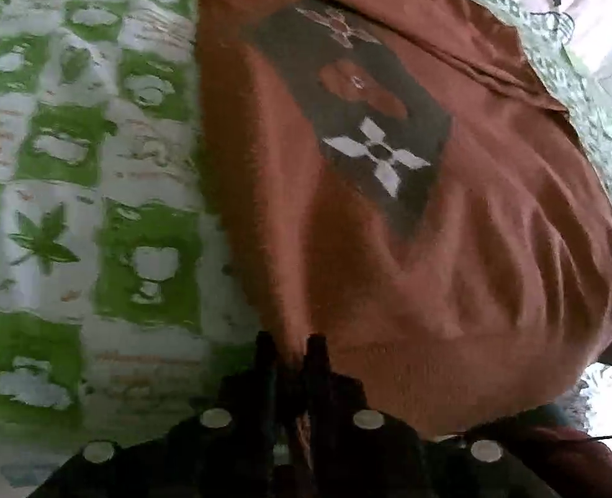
At what distance from the camera does the point at 350,144 appear?
201 mm

need distance the point at 234,167 to the point at 40,288
91 mm

How far from the camera would you say the point at 577,187 is?
347 mm

